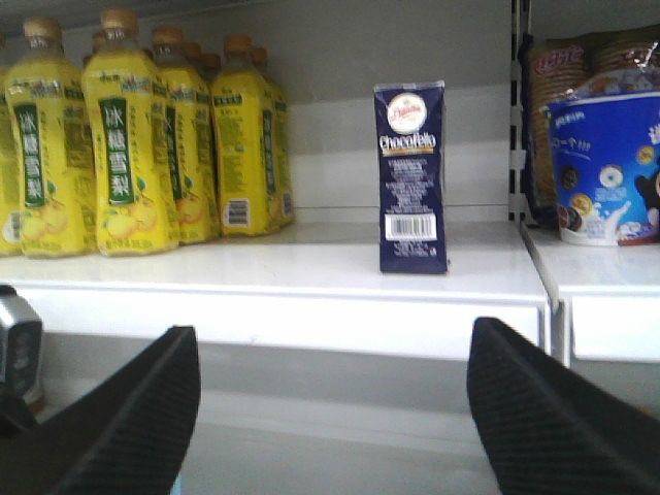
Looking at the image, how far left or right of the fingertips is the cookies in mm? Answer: 51 mm to the right.
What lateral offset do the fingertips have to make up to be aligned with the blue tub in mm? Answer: 193 mm to the right, roughly.
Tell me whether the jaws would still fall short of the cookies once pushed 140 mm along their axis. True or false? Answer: True.
